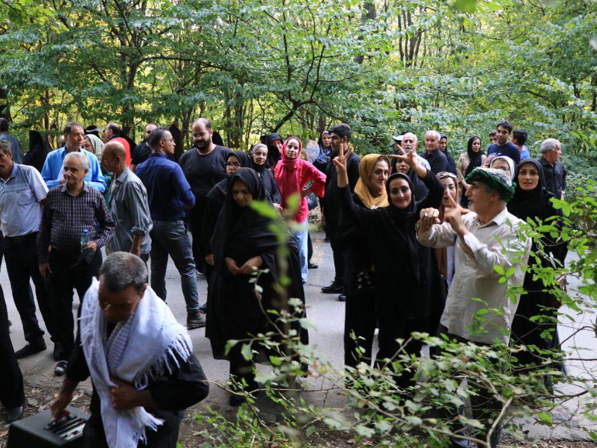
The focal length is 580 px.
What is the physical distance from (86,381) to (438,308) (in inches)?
134

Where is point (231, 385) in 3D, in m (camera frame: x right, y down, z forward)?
(-0.45, 1.07, 3.84)

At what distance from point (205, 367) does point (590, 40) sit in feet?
16.0

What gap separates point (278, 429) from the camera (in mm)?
2090

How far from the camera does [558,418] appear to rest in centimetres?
468

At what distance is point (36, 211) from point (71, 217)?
747 mm

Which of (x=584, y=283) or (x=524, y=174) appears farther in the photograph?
(x=524, y=174)

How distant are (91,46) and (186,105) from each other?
2.35 m

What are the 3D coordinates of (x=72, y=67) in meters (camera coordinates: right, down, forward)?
(-4.94, -3.42, 12.36)

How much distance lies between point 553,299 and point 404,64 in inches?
505

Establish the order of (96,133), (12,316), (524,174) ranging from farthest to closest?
(96,133), (12,316), (524,174)

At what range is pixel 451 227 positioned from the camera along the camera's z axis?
4.08 m

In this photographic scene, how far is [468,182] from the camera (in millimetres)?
4037

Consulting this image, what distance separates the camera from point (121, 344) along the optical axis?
2.87 metres

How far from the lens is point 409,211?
4.63 meters

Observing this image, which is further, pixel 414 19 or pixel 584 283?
pixel 414 19

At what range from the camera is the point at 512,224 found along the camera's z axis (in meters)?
3.65

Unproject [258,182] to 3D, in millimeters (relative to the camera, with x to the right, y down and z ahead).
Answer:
(-348, -364, 4993)

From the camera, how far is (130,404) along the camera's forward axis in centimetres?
287

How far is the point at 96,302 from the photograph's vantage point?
9.84 feet

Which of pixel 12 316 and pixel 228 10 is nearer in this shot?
pixel 12 316

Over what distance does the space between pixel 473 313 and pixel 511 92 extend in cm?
1109

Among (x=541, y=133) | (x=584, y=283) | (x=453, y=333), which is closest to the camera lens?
(x=584, y=283)
